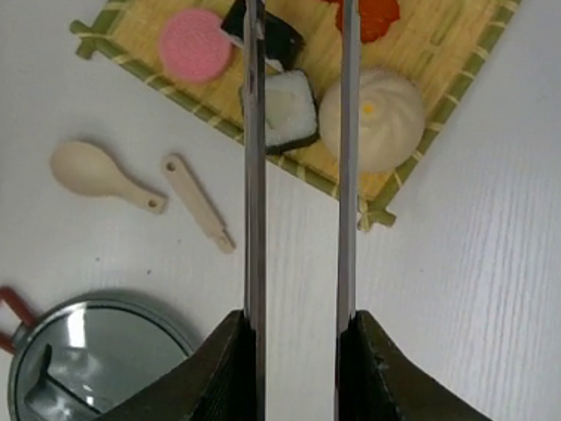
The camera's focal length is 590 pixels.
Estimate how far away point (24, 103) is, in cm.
37.9
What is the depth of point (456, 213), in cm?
35.5
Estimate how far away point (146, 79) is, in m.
0.35
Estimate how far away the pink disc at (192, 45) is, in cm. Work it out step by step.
Real span ≈ 4.4 cm
Endpoints: (178, 12), (207, 79)
Span in the image = √((207 - 178)² + (79 - 12)²) = 73 px
Distance from the camera = focal length × real span / span in the image = 590 × 4.4 / 73 = 35.6 cm
